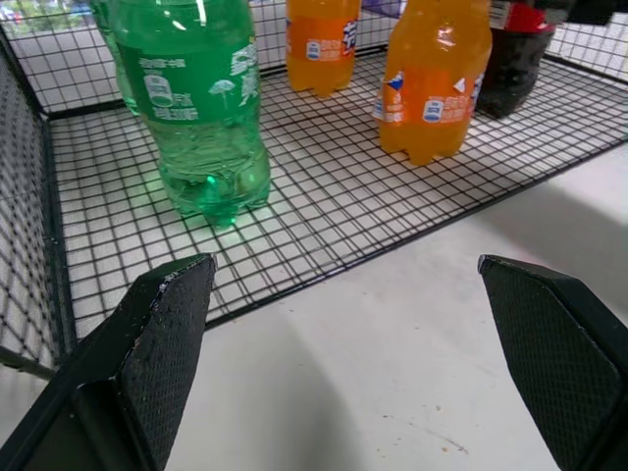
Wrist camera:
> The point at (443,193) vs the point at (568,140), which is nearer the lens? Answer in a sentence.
The point at (443,193) is closest.
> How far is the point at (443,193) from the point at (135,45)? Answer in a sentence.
The distance is about 185 mm.
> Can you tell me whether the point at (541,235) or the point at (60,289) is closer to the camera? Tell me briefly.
The point at (60,289).
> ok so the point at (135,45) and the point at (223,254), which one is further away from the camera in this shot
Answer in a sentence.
The point at (223,254) is more distant.
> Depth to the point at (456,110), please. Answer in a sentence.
Its depth is about 235 mm.
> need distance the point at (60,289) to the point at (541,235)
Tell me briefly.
Roughly 255 mm in a straight line.
